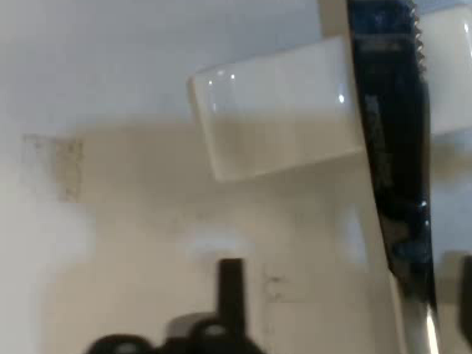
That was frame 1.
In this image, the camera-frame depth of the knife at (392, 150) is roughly 7.6 inches.
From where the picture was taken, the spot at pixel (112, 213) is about 8.9 inches away.
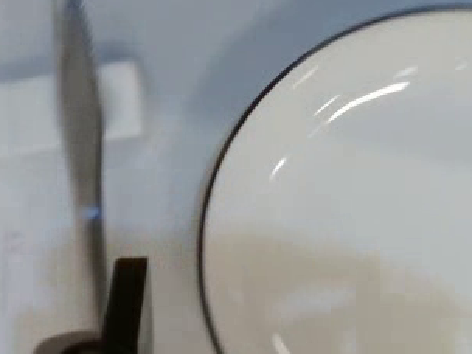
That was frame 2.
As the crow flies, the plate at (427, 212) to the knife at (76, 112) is 5.7 inches.
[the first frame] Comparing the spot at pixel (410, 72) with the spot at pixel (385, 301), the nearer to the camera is the spot at pixel (410, 72).
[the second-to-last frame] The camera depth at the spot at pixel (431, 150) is 8.3 inches.
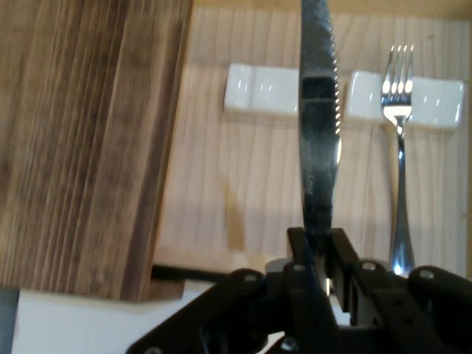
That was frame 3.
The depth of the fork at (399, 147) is 16.9 inches.
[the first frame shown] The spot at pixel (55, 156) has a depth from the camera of 8.9 inches.
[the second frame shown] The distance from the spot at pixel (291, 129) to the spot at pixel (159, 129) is 2.3 inches.
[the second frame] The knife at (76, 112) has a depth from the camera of 15.0 inches.
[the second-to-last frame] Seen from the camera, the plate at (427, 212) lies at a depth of 14.4 inches.
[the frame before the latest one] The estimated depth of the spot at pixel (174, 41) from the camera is 15.0 inches.
